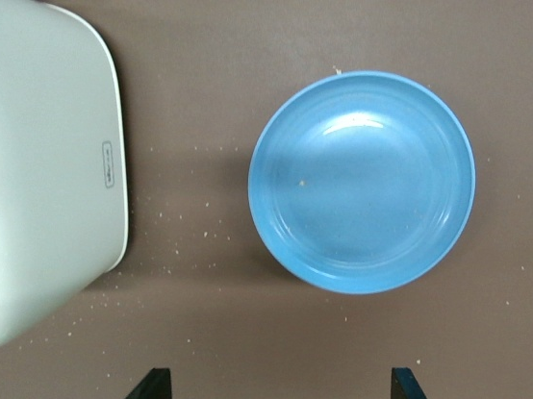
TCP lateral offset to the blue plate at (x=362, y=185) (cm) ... 6 right
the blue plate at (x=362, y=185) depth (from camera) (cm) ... 35
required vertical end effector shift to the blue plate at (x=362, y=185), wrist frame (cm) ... 9 up
